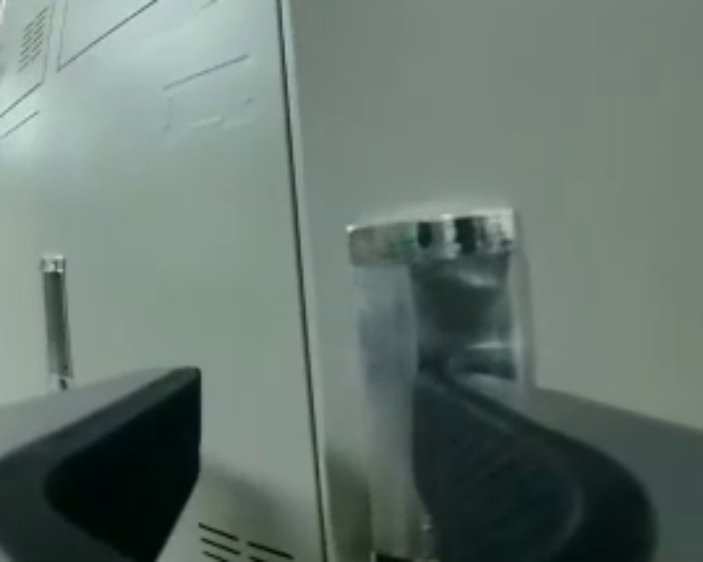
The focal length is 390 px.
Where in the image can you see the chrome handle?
[435,312]

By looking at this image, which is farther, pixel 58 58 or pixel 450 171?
pixel 58 58

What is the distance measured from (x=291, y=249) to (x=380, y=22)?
4.40 inches

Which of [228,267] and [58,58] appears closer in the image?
[228,267]

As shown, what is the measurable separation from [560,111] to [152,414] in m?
0.151

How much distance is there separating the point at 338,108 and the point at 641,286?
142 mm

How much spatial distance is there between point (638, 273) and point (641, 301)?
1.3cm

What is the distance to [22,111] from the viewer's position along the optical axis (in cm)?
31.1

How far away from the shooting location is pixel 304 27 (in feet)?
0.541

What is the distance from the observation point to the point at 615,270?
128 millimetres

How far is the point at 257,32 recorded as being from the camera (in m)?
0.178

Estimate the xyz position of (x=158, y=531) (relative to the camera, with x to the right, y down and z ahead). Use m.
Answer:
(-0.040, 0.058, 0.079)

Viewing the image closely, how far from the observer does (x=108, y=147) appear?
238 mm

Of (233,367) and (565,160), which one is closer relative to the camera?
(565,160)

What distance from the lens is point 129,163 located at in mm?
229

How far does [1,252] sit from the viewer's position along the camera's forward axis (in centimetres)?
34.5

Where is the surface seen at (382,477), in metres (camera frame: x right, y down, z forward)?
(0.015, 0.087, 0.176)

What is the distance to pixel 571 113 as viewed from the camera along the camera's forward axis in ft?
0.406
